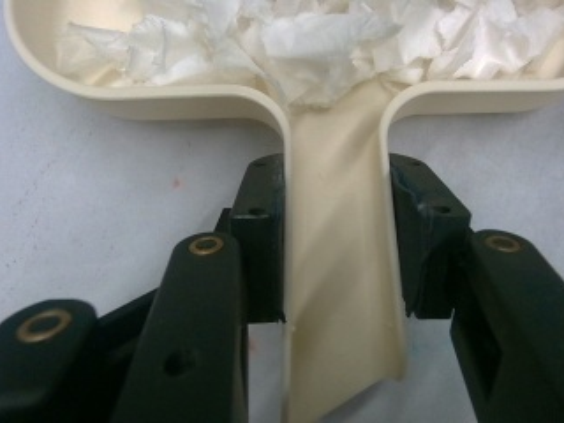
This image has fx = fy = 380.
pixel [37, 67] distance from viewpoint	10.2 cm
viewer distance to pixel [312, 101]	10.6 cm
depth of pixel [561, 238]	10.8 cm
